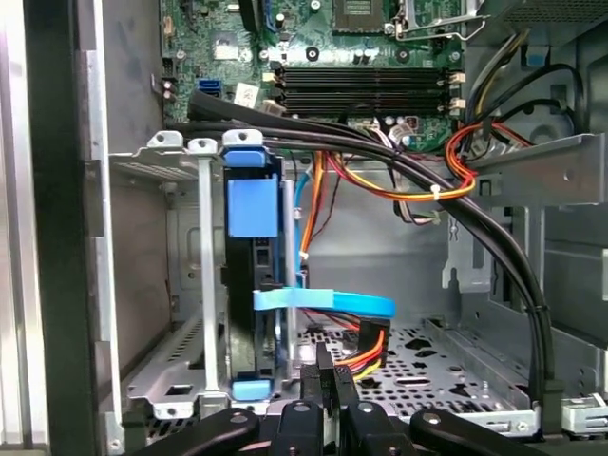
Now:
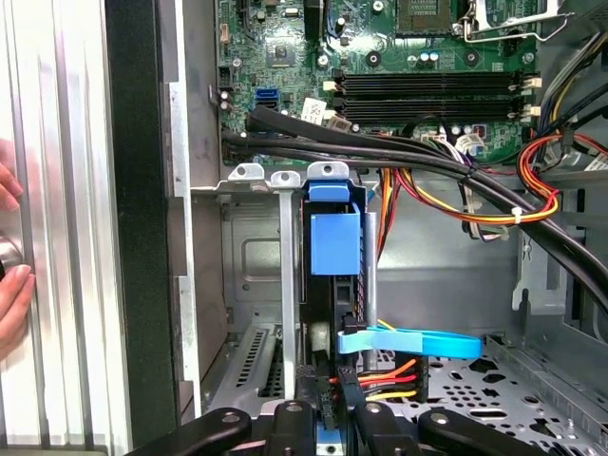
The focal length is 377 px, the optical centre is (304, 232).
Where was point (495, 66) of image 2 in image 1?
[425, 64]
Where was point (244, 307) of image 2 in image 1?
[190, 295]
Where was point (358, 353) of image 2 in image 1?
[275, 311]
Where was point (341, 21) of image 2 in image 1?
[280, 17]
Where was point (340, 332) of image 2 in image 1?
[256, 291]
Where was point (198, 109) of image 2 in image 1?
[135, 94]
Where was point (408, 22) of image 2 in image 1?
[344, 20]
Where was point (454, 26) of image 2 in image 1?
[387, 25]
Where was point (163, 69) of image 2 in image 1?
[80, 37]
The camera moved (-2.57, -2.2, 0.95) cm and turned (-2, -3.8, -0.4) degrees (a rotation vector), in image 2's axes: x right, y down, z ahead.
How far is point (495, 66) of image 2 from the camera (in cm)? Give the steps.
Same point in image 1: (425, 64)
Lens distortion: small
Corrected for the turn = (425, 64) rotated by (2, 3.8, 0.4) degrees = (457, 45)
Disparity in x = 457 - 495 = -38 px
Pixels from centre = 457 - 304 = 153 px
Depth = (focal length * move right - pixels from centre * move ahead) / disparity = (377 * (-2.57) - 153 * 0.95) / (-38) = (-968.89 - 145.35) / (-38) = -1114.24 / (-38) = 29.3 cm
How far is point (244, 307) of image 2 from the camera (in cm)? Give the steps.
Same point in image 1: (190, 295)
Lens distortion: small
Corrected for the turn = (190, 295) rotated by (2, 3.8, 0.4) degrees = (217, 280)
Disparity in x = 217 - 244 = -27 px
Pixels from centre = 217 - 304 = -87 px
Depth = (focal length * move right - pixels from centre * move ahead) / disparity = (377 * (-2.57) - (-87) * 0.95) / (-27) = (-968.89 - (-82.65)) / (-27) = -886.24 / (-27) = 32.8 cm
